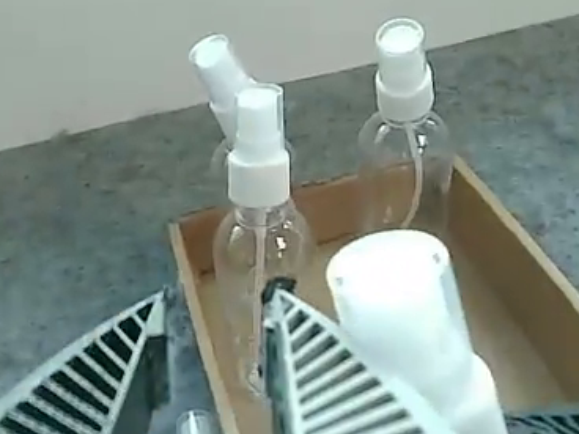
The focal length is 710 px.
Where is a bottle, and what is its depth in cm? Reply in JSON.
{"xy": [263, 242], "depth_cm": 27.2}
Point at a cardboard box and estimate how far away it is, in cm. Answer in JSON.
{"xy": [551, 353], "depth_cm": 30.6}
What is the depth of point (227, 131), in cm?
29.8
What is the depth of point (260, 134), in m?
0.25
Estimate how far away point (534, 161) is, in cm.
41.7
